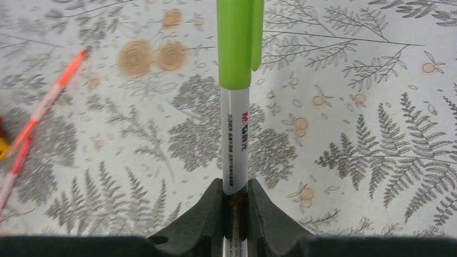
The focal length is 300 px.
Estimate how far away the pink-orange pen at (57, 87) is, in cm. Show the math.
Physical size ≈ 14.0 cm
Opposite edges: (9, 151), (85, 52)
Size in pixels = √((85 − 9)² + (151 − 52)²) = 125 px
Depth = focal length × physical size ÷ size in pixels = 300 × 14.0 ÷ 125 = 33.6 cm
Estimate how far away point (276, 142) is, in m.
0.259
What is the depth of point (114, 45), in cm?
30.6
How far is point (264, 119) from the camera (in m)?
0.263
